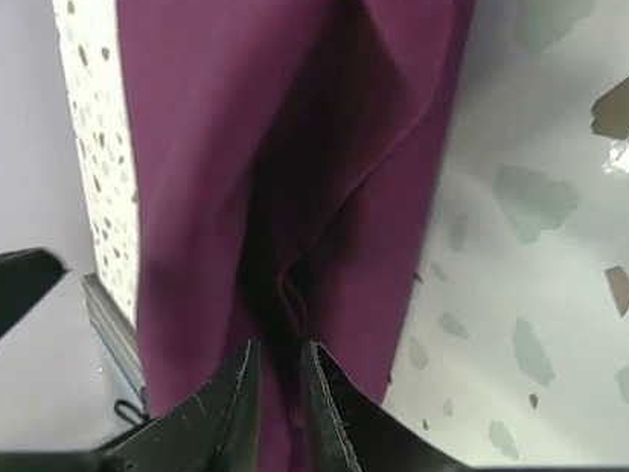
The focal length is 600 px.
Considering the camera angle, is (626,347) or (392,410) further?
(392,410)

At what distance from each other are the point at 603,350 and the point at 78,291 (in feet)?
2.27

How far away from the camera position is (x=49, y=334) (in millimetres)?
747

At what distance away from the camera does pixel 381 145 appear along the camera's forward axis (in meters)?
0.17

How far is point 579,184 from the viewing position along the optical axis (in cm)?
16.6

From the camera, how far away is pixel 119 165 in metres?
0.50

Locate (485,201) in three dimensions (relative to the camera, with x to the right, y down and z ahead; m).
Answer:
(0.054, -0.011, 0.194)

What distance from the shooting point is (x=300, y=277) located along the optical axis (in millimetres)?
240

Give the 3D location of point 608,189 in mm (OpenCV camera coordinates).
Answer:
(76, -12, 160)

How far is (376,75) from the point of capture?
6.32 inches

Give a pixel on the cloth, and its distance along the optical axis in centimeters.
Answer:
(273, 90), 15.5 centimeters

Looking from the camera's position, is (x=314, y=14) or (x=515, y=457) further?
(x=515, y=457)

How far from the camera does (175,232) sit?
0.17 m

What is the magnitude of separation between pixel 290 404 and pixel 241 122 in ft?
0.44

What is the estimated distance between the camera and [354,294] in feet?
0.72

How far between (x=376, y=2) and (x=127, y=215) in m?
0.43

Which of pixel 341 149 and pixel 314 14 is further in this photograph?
pixel 341 149

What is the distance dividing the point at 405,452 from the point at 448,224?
140mm
